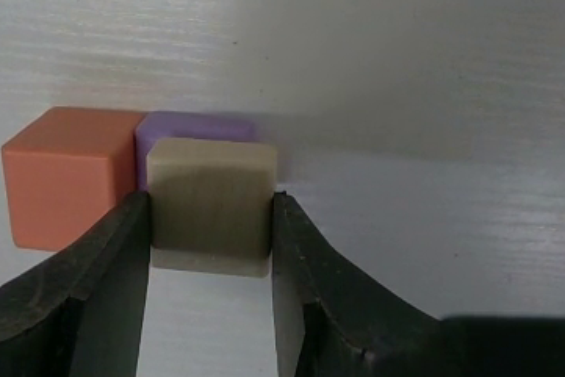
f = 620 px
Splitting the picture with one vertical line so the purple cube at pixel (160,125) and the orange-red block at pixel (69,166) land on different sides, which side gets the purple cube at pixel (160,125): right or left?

Right.

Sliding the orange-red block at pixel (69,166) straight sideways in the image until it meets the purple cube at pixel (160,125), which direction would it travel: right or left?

Right.

